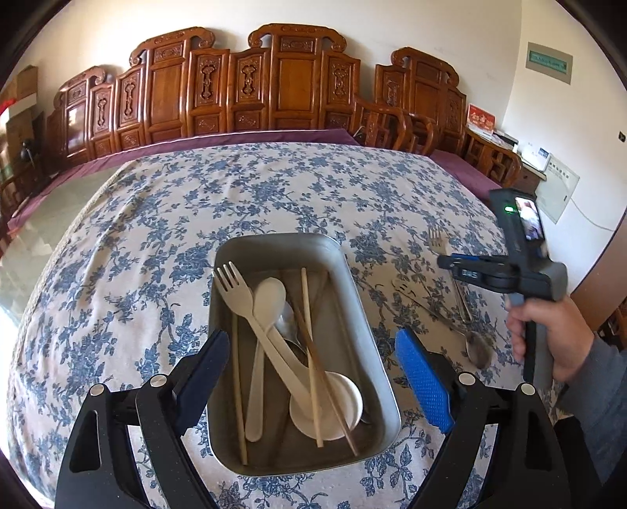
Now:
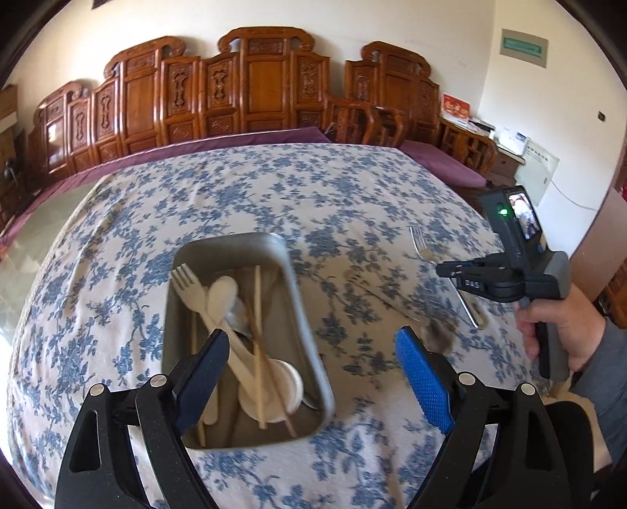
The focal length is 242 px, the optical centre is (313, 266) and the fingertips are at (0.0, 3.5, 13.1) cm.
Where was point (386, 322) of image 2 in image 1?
[433, 334]
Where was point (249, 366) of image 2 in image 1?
[303, 378]
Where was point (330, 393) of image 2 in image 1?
[396, 409]
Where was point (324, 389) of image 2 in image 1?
[385, 404]
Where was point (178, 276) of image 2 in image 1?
[223, 275]
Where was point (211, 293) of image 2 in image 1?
[257, 296]
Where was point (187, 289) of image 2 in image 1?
[232, 291]
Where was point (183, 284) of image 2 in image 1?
[228, 284]
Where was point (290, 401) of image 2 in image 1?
[349, 417]
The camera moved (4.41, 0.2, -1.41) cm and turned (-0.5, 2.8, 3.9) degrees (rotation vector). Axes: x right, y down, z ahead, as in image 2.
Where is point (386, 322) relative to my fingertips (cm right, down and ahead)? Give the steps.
In image 1: (433, 334)
Lens distortion: too large to triangulate
Depth ≈ 25.8 cm
Right of the camera ≈ 8.3 cm
Down from the camera ≈ 6.4 cm
From the fingertips = (right, down, depth) − fingertips = (8.3, 6.4, 25.8) − (0.0, 3.5, 13.1) = (8.3, 2.9, 12.7) cm
Between the fingers? no
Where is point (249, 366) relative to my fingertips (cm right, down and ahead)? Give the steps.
In image 1: (303, 378)
Lens distortion: too large to triangulate
Depth ≈ 19.1 cm
Right of the camera ≈ -5.5 cm
Down from the camera ≈ 8.6 cm
From the fingertips = (right, down, depth) − fingertips = (-5.5, 8.6, 19.1) − (0.0, 3.5, 13.1) = (-5.5, 5.1, 6.0) cm
Between the fingers? no
